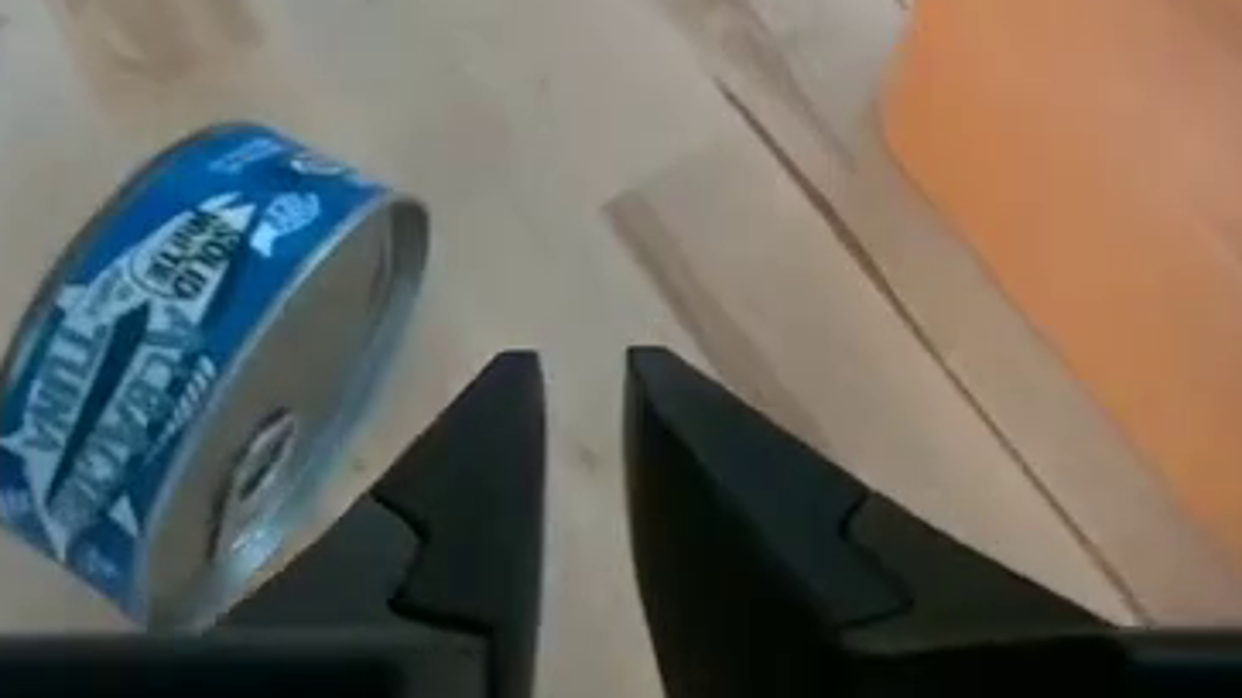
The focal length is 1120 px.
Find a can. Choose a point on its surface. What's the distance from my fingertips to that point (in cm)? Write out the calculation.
Where the fingertips would meet: at (605, 408), depth ≈ 10.9 cm
Can: at (203, 419), depth ≈ 15.4 cm
Ahead = object depth - fingertip depth = 15.4 - 10.9 = 4.5 cm
Right of the fingertips ≈ -5.1 cm
Down from the fingertips ≈ 0.9 cm
Distance = sqrt(ahead^2 + right^2 + down^2) = sqrt(4.5^2 + (-5.1)^2 + 0.9^2) = 6.9 cm
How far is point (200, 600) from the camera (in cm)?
19.5
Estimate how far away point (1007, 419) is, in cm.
24.2
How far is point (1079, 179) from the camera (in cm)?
20.6
